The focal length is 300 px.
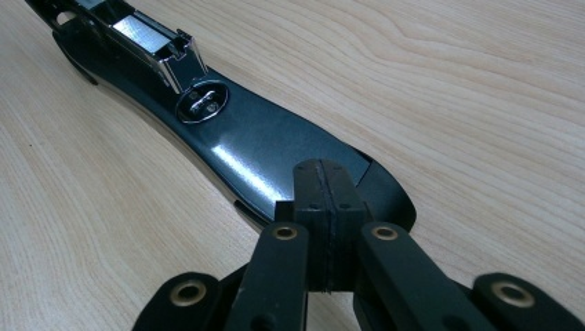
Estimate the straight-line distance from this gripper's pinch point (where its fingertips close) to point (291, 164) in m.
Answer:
0.018

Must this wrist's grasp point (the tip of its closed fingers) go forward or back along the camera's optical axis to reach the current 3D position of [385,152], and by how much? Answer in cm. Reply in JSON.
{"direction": "forward", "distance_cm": 2.8}

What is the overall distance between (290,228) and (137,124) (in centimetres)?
13.5

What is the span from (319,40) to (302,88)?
0.041 m

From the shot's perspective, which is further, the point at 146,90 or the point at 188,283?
the point at 146,90

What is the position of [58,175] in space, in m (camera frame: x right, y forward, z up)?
(-0.120, 0.153, -0.006)

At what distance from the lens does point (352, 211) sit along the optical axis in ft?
0.228

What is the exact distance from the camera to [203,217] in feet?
0.436

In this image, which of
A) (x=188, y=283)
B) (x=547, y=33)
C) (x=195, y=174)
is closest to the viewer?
(x=188, y=283)

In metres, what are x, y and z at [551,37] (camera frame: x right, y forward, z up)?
(0.144, 0.165, 0.071)

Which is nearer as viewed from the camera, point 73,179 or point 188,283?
point 188,283

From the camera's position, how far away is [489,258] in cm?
11.2

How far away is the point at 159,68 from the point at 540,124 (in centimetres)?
17.6

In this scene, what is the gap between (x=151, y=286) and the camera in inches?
4.71

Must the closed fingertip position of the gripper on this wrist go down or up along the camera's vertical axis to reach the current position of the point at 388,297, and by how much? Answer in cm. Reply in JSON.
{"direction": "down", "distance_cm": 1.7}

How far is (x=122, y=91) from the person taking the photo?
0.161 metres

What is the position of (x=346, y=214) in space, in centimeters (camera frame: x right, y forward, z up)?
(1.3, 6.9, -1.1)

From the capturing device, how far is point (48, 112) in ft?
0.586

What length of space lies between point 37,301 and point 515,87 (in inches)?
9.38

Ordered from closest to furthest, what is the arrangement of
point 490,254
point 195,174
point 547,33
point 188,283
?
point 188,283, point 490,254, point 195,174, point 547,33

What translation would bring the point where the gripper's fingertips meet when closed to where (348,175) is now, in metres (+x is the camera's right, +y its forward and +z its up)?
(0.007, -0.027, 0.004)

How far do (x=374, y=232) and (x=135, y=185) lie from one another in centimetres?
12.3

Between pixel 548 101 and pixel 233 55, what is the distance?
6.71 inches

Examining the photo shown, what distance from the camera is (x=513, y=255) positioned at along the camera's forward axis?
0.111 m

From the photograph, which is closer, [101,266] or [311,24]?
[101,266]

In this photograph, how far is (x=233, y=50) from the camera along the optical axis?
189 mm

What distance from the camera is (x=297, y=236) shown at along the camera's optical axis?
0.065m
